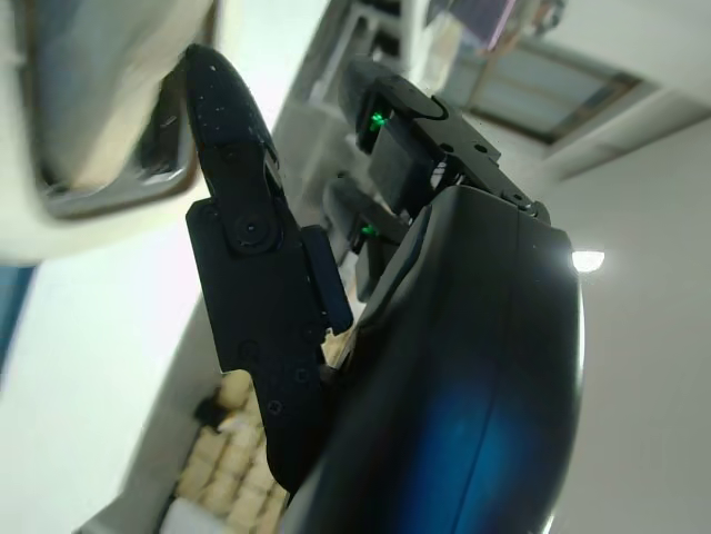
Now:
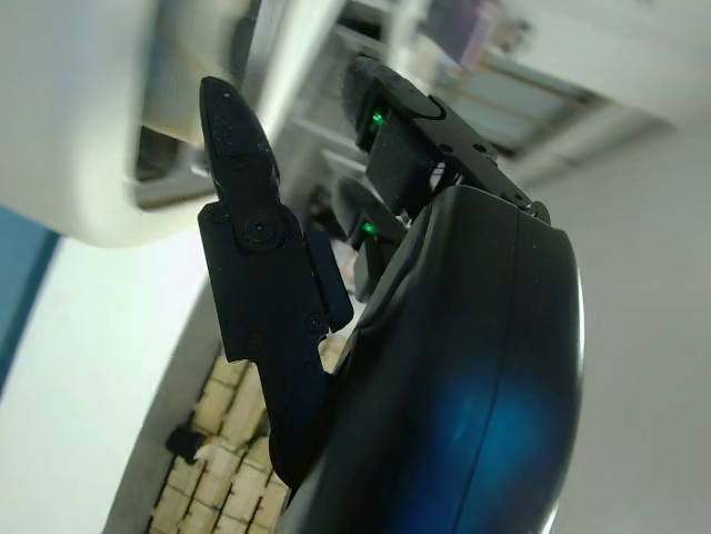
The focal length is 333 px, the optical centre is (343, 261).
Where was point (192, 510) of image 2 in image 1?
[216, 477]
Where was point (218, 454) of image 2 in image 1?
[241, 428]
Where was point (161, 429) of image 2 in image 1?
[188, 401]
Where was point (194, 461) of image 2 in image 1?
[219, 432]
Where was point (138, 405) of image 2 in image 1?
[143, 390]
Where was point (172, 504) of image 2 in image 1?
[197, 470]
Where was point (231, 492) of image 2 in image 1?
[253, 464]
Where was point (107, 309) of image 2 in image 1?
[102, 304]
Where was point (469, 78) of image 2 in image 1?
[499, 58]
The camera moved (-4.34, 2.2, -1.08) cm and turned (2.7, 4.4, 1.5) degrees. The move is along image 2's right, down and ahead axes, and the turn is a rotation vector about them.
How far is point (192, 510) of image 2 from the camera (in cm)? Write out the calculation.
In image 1: (216, 477)
Lens distortion: small
Without the rotation = (216, 477) rotated by (-2.7, -4.4, -1.5) degrees = (187, 512)
Parallax in x = 187 − 192 = -5 px, too small to triangulate
Depth ≈ 264.0 cm
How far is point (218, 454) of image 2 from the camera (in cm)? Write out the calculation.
In image 1: (241, 428)
Lens distortion: small
Without the rotation = (241, 428) rotated by (-2.7, -4.4, -1.5) degrees = (214, 456)
Parallax in x = 214 − 218 = -4 px, too small to triangulate
Depth ≈ 274.8 cm
